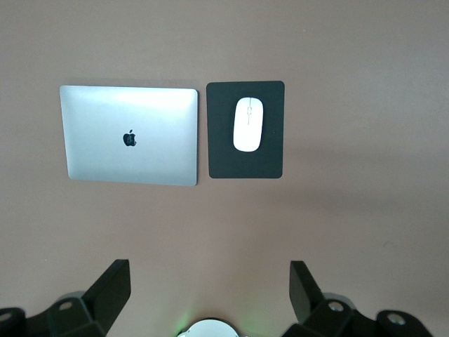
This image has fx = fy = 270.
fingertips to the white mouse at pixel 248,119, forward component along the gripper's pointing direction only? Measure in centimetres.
Close to 41.4 centimetres.

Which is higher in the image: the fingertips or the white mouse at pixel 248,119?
The white mouse at pixel 248,119 is higher in the image.

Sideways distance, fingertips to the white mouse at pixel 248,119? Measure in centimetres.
That's 5.5 centimetres to the right.

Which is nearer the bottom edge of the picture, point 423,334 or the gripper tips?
Point 423,334 is closer to the bottom edge than the gripper tips.

